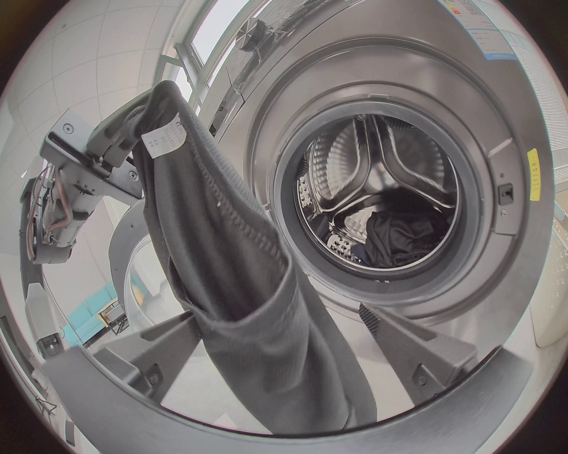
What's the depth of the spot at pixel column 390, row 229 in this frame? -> 285 millimetres.
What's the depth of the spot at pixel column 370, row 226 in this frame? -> 334 millimetres.
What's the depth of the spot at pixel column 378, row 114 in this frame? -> 124 millimetres.
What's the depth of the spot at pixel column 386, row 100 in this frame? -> 113 millimetres.
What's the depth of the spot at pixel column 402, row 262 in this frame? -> 250 millimetres.
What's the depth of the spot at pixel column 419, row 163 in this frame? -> 301 millimetres.
